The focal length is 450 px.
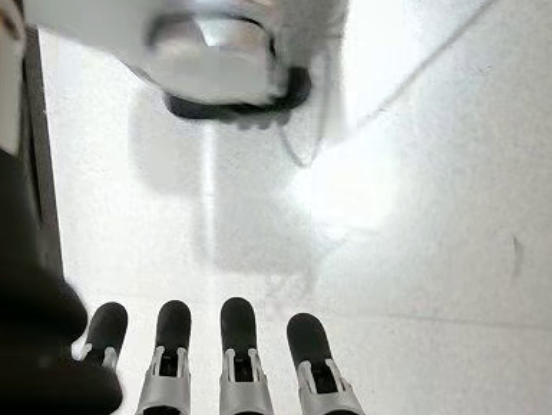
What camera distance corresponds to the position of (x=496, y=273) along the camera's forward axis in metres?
0.65

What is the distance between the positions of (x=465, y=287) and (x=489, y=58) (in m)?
0.29

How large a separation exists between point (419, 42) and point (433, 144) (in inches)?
4.93

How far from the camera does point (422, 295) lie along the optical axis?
2.187ft

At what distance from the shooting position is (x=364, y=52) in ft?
2.01

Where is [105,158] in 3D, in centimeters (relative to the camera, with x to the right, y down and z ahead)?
(-26.6, -7.7, 66.8)

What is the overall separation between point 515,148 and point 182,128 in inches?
16.65

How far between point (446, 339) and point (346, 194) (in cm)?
23.9

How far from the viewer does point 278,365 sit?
28.10 inches

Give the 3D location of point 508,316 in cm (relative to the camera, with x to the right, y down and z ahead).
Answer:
(29.2, 14.4, 66.0)

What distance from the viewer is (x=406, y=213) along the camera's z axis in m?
0.65

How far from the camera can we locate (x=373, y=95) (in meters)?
0.62

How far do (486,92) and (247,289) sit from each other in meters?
0.40

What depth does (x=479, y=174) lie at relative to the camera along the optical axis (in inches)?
24.90

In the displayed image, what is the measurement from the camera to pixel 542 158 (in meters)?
0.62

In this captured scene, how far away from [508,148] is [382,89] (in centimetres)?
16.4

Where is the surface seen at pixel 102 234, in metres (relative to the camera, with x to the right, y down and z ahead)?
(-0.283, 0.044, 0.692)

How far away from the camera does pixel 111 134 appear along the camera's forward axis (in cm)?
65.9
